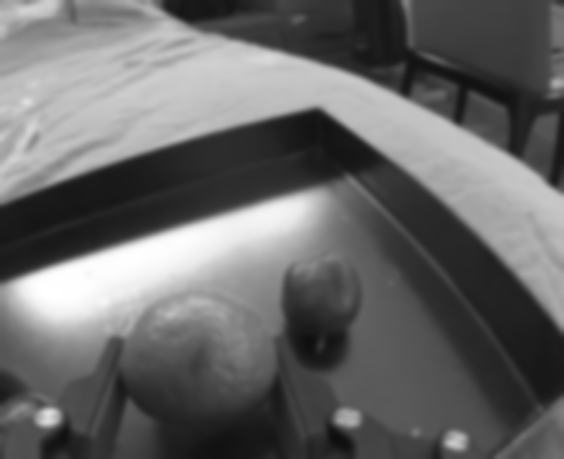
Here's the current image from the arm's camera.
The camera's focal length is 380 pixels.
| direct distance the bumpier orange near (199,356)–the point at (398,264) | 0.123 meters. |
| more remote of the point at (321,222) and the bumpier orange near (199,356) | The point at (321,222). |
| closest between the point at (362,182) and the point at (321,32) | The point at (362,182). |
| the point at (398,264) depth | 0.180 meters. |
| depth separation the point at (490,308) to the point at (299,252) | 0.044 meters. |
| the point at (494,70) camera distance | 0.736 meters. |
